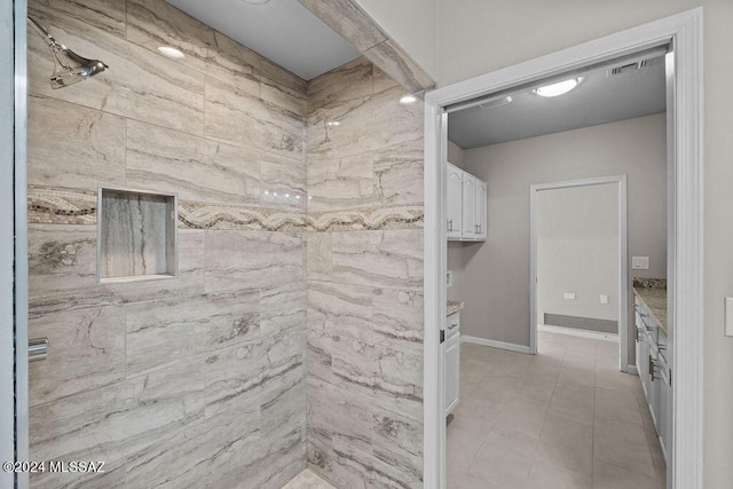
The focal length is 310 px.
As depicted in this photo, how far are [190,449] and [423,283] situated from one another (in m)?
1.38

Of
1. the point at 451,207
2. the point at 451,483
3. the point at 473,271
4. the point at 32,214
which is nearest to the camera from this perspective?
the point at 32,214

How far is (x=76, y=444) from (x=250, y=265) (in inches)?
38.4

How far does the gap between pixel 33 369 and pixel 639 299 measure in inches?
153

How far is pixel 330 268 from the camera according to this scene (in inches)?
77.7

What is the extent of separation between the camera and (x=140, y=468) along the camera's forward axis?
4.43ft

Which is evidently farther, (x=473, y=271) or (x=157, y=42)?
(x=473, y=271)

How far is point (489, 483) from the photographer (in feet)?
6.26

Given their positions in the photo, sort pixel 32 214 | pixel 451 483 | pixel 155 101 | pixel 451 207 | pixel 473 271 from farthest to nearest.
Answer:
pixel 473 271
pixel 451 207
pixel 451 483
pixel 155 101
pixel 32 214

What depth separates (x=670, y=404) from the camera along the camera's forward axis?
42.3 inches

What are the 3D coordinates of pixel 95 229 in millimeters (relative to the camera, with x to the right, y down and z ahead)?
(-1063, -58, 1233)

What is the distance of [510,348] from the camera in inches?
162

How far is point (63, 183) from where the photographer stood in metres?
1.16

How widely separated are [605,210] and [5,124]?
5.87m

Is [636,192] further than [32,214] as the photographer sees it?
Yes

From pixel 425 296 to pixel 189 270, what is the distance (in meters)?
1.15

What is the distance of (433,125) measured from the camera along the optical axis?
151cm

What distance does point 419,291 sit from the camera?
1600 mm

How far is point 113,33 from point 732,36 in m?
2.15

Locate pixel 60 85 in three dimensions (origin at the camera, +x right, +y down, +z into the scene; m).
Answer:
(-1.06, -0.55, 1.08)

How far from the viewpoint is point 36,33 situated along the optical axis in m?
1.10

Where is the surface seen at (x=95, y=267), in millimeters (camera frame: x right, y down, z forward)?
(-1064, 90, 1234)

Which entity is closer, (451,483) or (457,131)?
(451,483)
